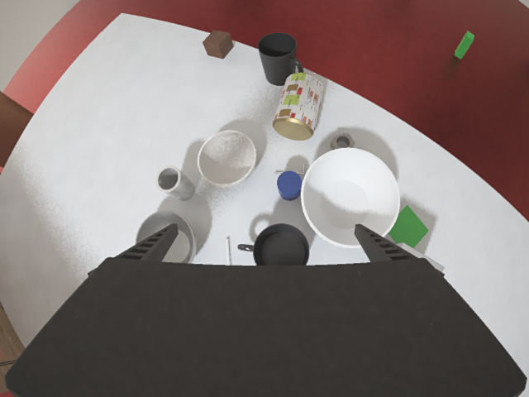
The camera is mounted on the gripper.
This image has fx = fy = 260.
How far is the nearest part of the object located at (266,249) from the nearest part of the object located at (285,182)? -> Around 2.0 in.
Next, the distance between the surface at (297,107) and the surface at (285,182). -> Around 5.0 in.
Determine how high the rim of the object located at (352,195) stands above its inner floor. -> Around 2.3 in.
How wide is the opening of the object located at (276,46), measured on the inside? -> Around 2.8 in.
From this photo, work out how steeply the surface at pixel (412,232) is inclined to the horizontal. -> Around 0°.
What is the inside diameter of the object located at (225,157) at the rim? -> Around 3.8 in.
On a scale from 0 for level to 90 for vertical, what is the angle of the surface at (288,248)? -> Around 0°.
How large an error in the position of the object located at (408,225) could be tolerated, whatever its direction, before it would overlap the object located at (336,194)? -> Around 1.2 in.
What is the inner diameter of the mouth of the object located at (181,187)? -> Around 1.5 in.
